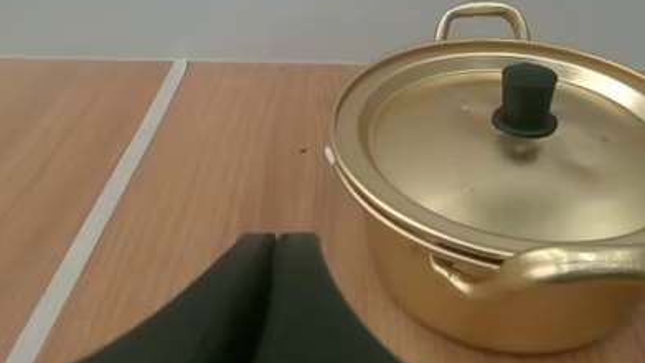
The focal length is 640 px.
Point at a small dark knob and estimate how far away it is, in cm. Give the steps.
Pixel: (530, 83)
Edge pixels: (524, 63), (524, 137)
Size in pixels = 137 - 63 = 74 px
Real size ~ 3.2 cm
Distance from the camera = focal length * real size / size in pixels = 640 * 3.2 / 74 = 27.7 cm
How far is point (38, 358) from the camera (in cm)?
26.5
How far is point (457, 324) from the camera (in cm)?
26.0
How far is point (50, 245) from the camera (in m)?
0.32
